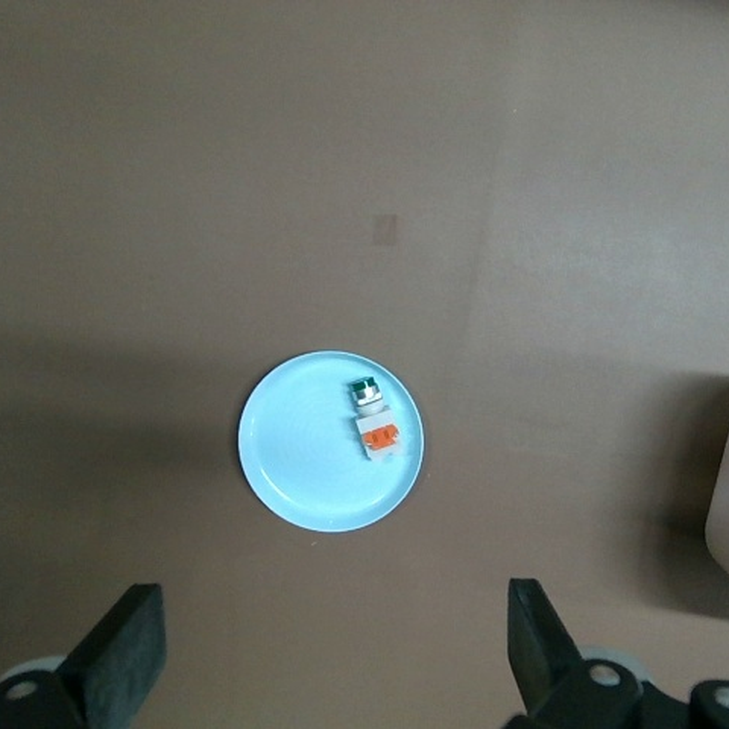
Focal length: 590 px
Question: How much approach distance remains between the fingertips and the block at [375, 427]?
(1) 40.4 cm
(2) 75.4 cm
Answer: 1

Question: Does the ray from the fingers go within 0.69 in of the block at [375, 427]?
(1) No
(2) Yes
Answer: 1

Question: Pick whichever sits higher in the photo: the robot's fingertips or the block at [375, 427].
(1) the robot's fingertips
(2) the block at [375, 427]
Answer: 2

